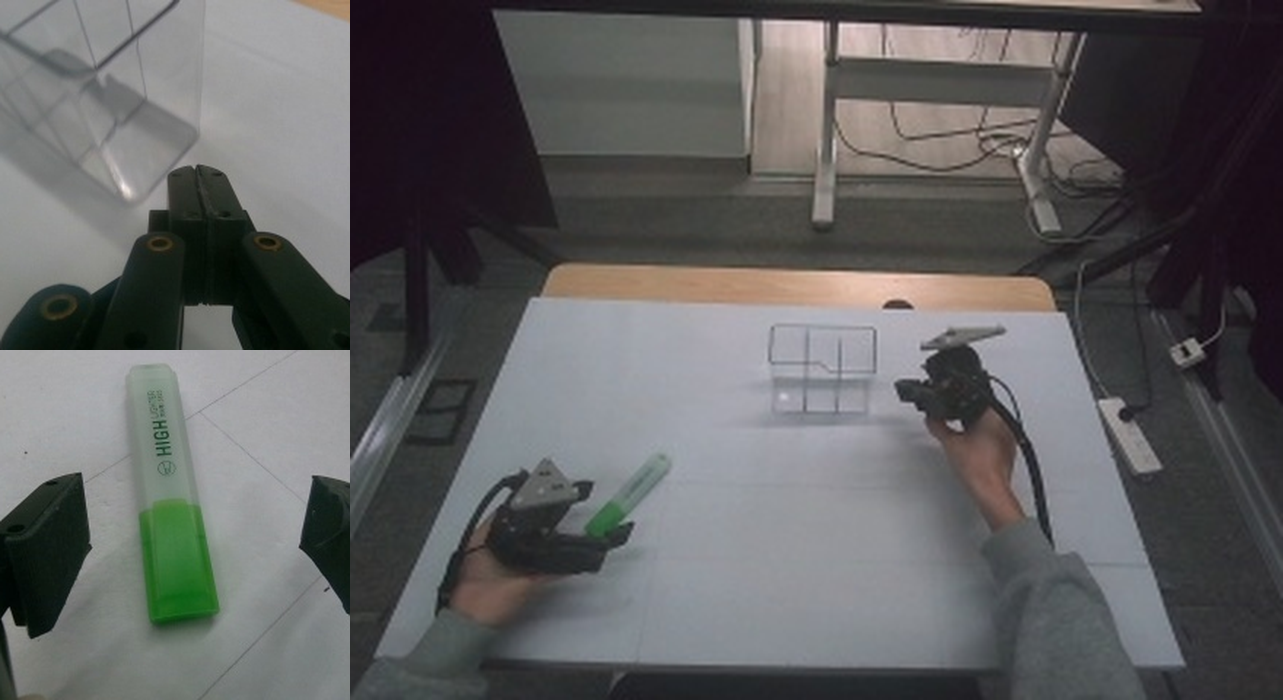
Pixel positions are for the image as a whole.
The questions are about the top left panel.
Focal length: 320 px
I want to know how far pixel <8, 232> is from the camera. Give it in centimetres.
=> 15 cm
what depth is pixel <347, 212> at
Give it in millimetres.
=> 151 mm
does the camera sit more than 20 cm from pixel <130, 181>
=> no
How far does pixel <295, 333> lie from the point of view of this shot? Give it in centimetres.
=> 5 cm
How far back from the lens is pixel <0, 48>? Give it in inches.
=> 4 in
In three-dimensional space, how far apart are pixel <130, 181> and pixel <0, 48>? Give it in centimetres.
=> 8 cm
